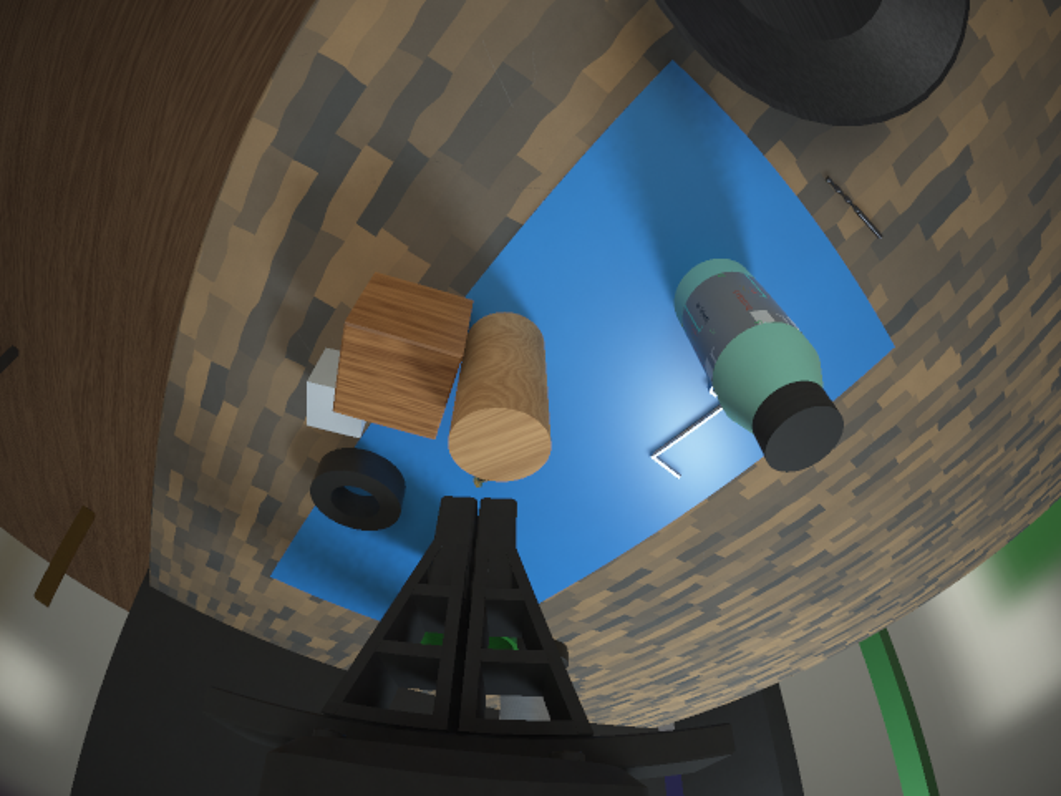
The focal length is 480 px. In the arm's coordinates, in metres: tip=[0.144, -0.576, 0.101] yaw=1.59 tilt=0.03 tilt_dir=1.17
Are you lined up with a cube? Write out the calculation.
Cube: pixel (402, 355)
Going straight down, the gripper lands at: (500, 282)
Gap right in the picture ≈ -0.036 m
Gap up in the picture ≈ -0.008 m
Picture right, in the arm's axes = (cos(yaw), sin(yaw)) = (cos(1.59), sin(1.59)) = (-0.019, 1.000)
Picture up, in the arm's axes = (-sin(yaw), cos(yaw)) = (-1.000, -0.019)
Move = gap right × picture right + gap up × picture up = -0.036 × (-0.019, 1.000) + (-0.008) × (-1.000, -0.019) = (0.009, -0.036) m
Target = tip + move = (0.144, -0.576) + (0.009, -0.036) = (0.153, -0.612) m
Length of the move = √(0.009² + (-0.036)²) = 0.037 m
Lined up (within 0.02 m)? 0.037 ≥ 0.02, so no
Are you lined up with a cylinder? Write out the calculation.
Cylinder: pixel (501, 400)
Going straight down, the gripper lands at: (500, 282)
Gap right in the picture ≈ 0.003 m
Gap up in the picture ≈ -0.015 m
Picture right, in the arm's axes = (cos(yaw), sin(yaw)) = (cos(1.59), sin(1.59)) = (-0.019, 1.000)
Picture up, in the arm's axes = (-sin(yaw), cos(yaw)) = (-1.000, -0.019)
Move = gap right × picture right + gap up × picture up = 0.003 × (-0.019, 1.000) + (-0.015) × (-1.000, -0.019) = (0.015, 0.003) m
Target = tip + move = (0.144, -0.576) + (0.015, 0.003) = (0.159, -0.573) m
Length of the move = √(0.015² + 0.003²) = 0.015 m
Lined up (within 0.02 m)? 0.015 < 0.02, so yes
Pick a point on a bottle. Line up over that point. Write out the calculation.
Bottle: pixel (758, 364)
Going straight down, the gripper lands at: (500, 282)
Gap right in the picture ≈ 0.089 m
Gap up in the picture ≈ 0.010 m, ignoring height (the point only appears below the landing spot because of the viewpoint)
Picture right, in the arm's axes = (cos(yaw), sin(yaw)) = (cos(1.59), sin(1.59)) = (-0.019, 1.000)
Picture up, in the arm's axes = (-sin(yaw), cos(yaw)) = (-1.000, -0.019)
Move = gap right × picture right + gap up × picture up = 0.089 × (-0.019, 1.000) + 0.010 × (-1.000, -0.019) = (-0.012, 0.089) m
Target = tip + move = (0.144, -0.576) + (-0.012, 0.089) = (0.132, -0.487) m
Length of the move = √((-0.012)² + 0.089²) = 0.090 m
Already lined up (within 0.02 m)? 0.090 ≥ 0.02, so no
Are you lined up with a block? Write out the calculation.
Block: pixel (324, 398)
Going straight down, the gripper lands at: (500, 282)
Gap right in the picture ≈ -0.085 m
Gap up in the picture ≈ -0.046 m
Picture right, in the arm's axes = (cos(yaw), sin(yaw)) = (cos(1.59), sin(1.59)) = (-0.019, 1.000)
Picture up, in the arm's axes = (-sin(yaw), cos(yaw)) = (-1.000, -0.019)
Move = gap right × picture right + gap up × picture up = -0.085 × (-0.019, 1.000) + (-0.046) × (-1.000, -0.019) = (0.048, -0.084) m
Target = tip + move = (0.144, -0.576) + (0.048, -0.084) = (0.192, -0.660) m
Length of the move = √(0.048² + (-0.084)²) = 0.097 m
Lined up (within 0.02 m)? 0.097 ≥ 0.02, so no
